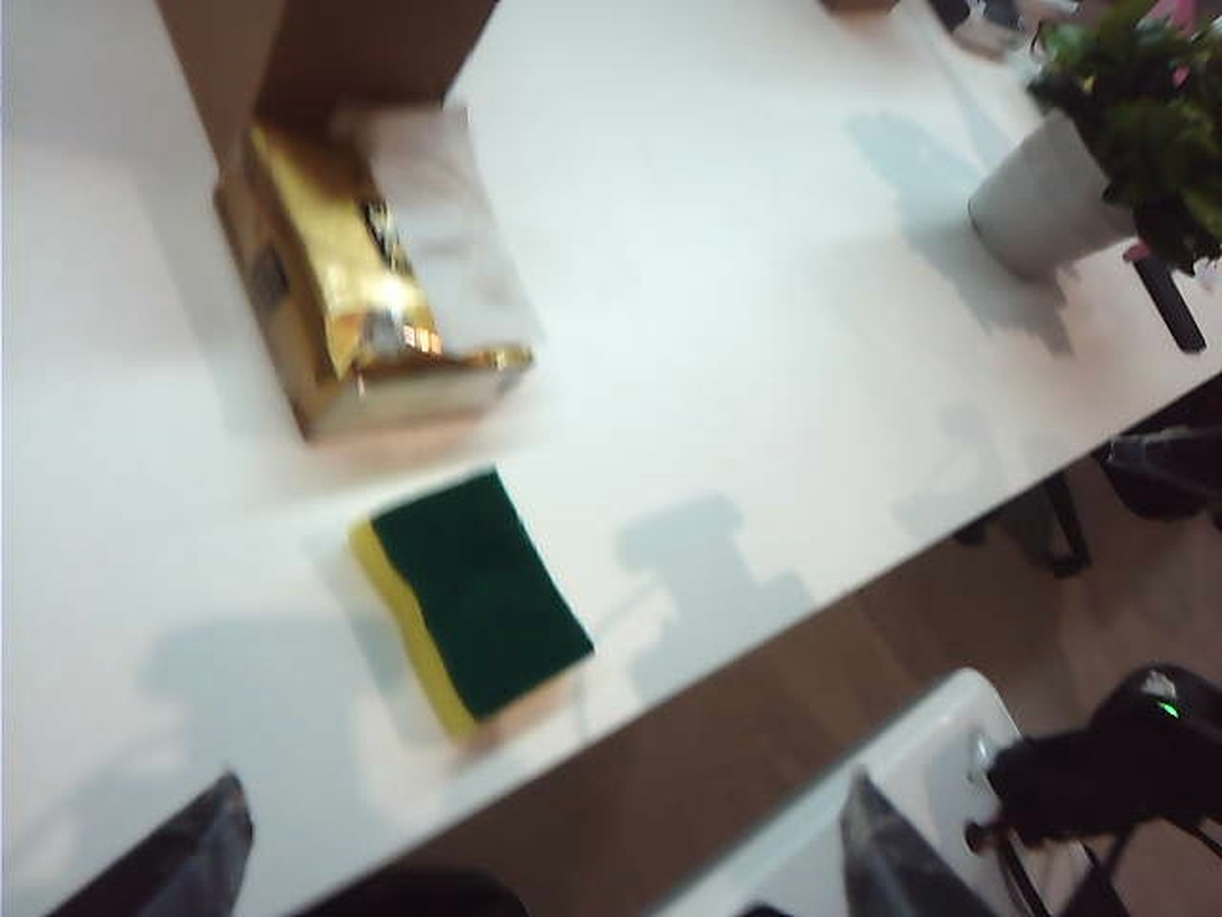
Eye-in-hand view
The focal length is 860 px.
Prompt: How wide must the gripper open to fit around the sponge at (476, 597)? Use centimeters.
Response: approximately 7.0 centimeters

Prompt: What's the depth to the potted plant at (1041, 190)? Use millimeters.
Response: approximately 864 millimeters

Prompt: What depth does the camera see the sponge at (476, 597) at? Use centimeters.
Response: approximately 37.8 centimeters

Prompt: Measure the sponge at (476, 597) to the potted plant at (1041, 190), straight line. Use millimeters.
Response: approximately 755 millimeters

